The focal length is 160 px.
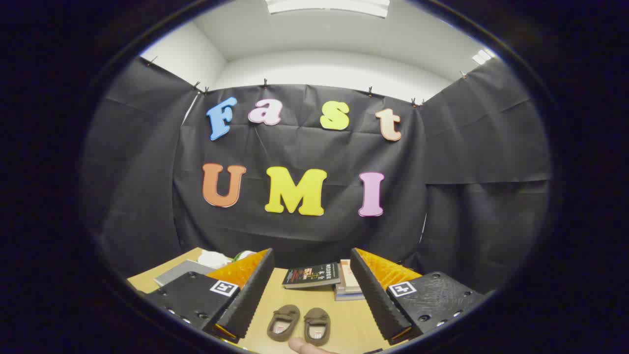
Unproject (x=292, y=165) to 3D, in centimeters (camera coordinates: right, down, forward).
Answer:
(-15.8, -9.7, 94.2)

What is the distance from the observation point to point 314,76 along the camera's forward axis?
40.63 inches

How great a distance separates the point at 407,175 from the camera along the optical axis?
93.9cm

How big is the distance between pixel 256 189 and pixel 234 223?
0.300 meters

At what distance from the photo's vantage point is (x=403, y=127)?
0.993 meters

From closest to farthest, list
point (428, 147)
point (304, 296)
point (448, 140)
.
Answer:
point (304, 296), point (448, 140), point (428, 147)

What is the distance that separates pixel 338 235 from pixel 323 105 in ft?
3.224

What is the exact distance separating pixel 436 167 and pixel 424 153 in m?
0.167

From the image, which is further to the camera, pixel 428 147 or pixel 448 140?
pixel 428 147

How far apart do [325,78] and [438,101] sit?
92.2 cm

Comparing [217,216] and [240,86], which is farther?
[240,86]

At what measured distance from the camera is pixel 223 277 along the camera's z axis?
0.074m

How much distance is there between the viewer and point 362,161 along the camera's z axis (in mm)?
963

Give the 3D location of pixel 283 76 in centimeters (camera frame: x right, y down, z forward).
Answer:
(-29.8, -98.7, 102.5)

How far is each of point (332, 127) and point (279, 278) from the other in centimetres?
107.2

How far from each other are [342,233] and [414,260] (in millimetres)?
597

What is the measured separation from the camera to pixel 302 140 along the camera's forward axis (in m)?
0.963

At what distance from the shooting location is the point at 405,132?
97.7 centimetres

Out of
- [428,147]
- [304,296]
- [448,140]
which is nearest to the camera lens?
[304,296]

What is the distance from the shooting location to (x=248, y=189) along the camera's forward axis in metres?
0.926

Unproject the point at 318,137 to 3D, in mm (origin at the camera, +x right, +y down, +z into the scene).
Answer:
(-5, -308, 969)

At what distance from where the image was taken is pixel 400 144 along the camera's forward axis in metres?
0.963

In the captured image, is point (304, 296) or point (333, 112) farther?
point (333, 112)
